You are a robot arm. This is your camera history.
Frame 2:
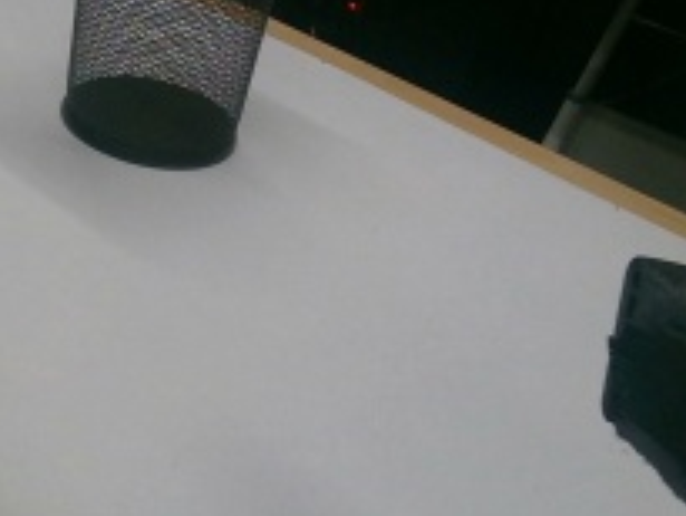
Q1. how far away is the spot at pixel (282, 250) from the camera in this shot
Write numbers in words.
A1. Twenty-nine centimetres

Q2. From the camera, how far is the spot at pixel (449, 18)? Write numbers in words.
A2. One hundred eighty centimetres

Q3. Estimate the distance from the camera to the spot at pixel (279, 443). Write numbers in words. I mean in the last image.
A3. Twenty centimetres

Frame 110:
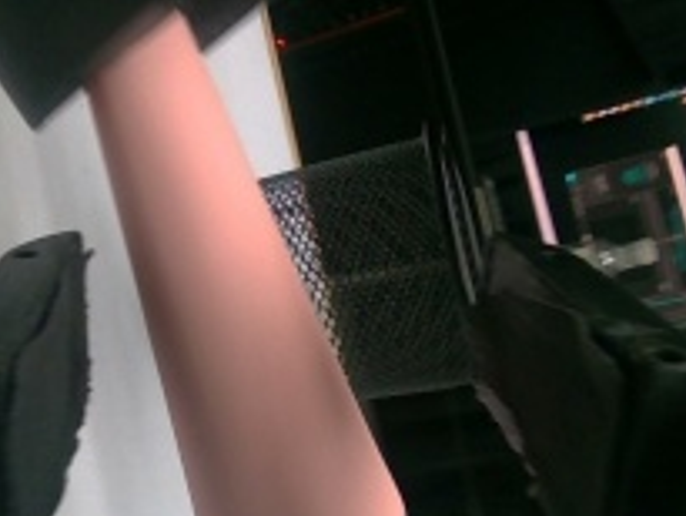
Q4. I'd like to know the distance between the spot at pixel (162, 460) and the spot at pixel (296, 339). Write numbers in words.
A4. Fifteen centimetres

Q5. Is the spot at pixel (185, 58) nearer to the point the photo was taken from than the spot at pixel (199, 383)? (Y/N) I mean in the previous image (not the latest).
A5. N

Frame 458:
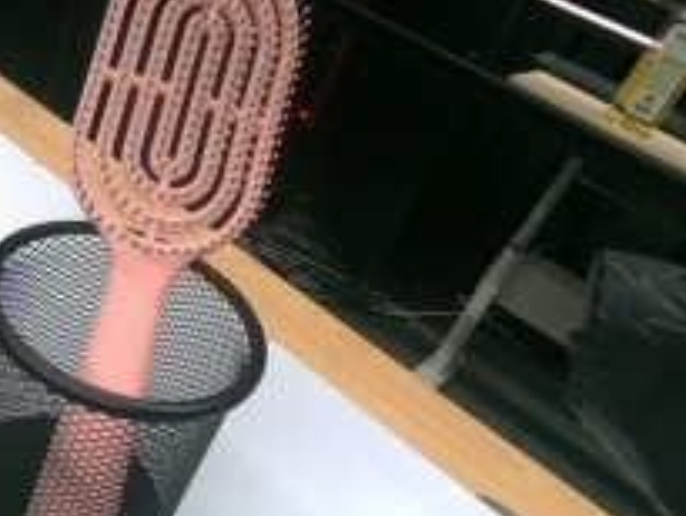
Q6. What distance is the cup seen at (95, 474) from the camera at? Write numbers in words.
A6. Nineteen centimetres

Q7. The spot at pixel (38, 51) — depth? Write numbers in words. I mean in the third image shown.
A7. One hundred thirty-seven centimetres

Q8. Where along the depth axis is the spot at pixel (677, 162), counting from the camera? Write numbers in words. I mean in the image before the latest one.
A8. One hundred sixty-one centimetres

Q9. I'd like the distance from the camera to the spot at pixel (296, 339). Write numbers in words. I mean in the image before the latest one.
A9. Nine centimetres

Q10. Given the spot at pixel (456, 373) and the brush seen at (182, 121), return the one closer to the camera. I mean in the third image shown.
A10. The brush seen at (182, 121)

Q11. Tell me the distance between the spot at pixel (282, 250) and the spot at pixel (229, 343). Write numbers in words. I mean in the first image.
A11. Six centimetres

